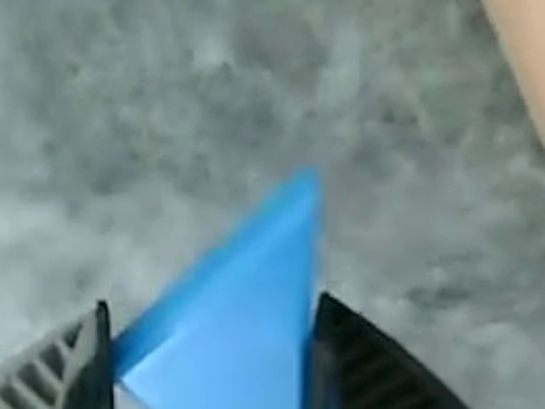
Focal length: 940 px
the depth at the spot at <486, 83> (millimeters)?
136 millimeters
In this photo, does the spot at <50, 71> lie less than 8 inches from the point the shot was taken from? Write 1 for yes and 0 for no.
1
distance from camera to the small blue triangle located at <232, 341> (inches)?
4.6 inches
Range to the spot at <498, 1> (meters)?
0.123 meters
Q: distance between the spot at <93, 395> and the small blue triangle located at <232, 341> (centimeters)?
1.9 centimeters
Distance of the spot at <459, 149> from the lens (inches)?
5.5 inches
